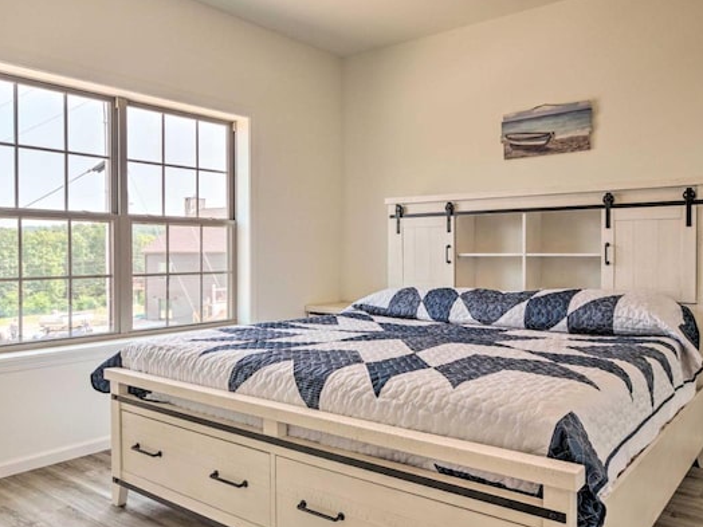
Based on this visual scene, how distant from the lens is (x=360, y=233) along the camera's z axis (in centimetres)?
458

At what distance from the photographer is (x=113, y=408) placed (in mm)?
2442

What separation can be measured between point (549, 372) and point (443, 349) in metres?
0.46

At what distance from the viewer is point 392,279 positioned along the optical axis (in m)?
3.99

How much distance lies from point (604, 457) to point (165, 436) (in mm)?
1539

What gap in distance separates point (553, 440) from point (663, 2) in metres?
2.85

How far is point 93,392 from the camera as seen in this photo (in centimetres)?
317

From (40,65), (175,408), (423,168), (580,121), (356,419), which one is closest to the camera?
(356,419)

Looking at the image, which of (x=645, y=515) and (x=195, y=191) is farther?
(x=195, y=191)

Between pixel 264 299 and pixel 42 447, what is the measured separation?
63.3 inches

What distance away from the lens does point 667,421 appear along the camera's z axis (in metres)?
2.16

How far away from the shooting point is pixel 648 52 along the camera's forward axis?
3.27 m

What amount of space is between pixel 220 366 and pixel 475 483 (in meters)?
1.01

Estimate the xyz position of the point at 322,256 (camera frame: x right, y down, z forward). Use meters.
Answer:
(-0.22, -0.05, 4.53)

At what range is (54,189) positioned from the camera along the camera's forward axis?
10.2 ft

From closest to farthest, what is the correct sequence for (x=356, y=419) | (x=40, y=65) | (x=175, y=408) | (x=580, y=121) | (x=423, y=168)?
(x=356, y=419), (x=175, y=408), (x=40, y=65), (x=580, y=121), (x=423, y=168)

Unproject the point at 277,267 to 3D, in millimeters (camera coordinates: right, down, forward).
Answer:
(-521, 29, 4152)

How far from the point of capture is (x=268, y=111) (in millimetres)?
4082

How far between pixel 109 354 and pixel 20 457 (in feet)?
2.13

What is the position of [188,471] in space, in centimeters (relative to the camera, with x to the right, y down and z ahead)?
(-59, 76, 215)

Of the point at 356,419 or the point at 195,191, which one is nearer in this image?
the point at 356,419

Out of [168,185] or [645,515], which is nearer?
[645,515]

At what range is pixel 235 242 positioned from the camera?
13.2 ft
